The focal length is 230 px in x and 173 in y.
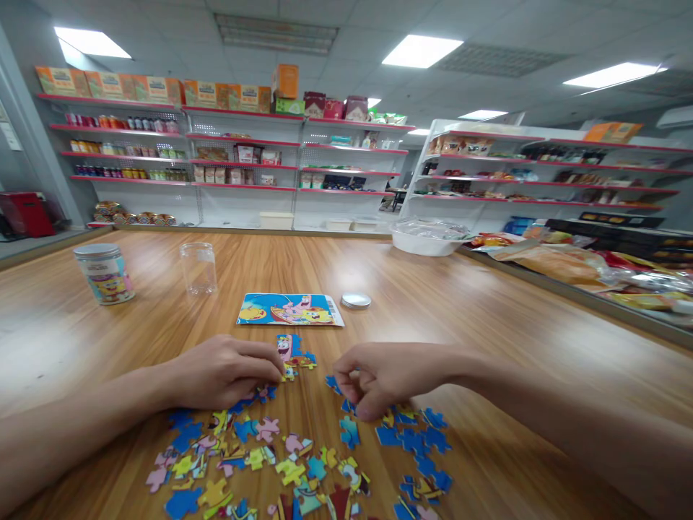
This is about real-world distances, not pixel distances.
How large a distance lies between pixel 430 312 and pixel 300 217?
2660 mm

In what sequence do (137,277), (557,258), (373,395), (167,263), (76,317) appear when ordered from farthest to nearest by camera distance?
1. (557,258)
2. (167,263)
3. (137,277)
4. (76,317)
5. (373,395)

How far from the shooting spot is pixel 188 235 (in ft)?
2.222

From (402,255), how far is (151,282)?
68.8cm

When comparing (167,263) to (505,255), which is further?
(505,255)

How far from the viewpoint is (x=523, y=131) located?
109.93 inches

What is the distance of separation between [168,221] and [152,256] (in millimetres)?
2578

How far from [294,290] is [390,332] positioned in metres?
0.191

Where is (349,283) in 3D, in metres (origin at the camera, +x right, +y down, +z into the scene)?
(0.003, 0.068, 0.513)

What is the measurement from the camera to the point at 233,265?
0.509 meters

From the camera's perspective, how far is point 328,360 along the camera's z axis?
29.2cm

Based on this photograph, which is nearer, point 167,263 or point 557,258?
point 167,263

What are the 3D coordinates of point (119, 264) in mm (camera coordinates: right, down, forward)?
(-357, 11, 284)

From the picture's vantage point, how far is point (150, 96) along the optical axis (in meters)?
1.565

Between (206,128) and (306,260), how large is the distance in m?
2.606

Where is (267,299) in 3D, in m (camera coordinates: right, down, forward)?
(-0.144, 0.095, 0.392)

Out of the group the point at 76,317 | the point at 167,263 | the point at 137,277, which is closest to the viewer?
the point at 76,317

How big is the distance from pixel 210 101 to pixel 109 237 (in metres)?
2.280

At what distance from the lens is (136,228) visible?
69.3cm

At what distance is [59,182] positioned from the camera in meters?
1.681

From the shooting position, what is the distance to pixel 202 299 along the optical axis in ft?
1.175

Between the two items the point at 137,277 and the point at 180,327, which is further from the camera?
the point at 137,277

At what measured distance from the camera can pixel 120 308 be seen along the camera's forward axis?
0.966ft
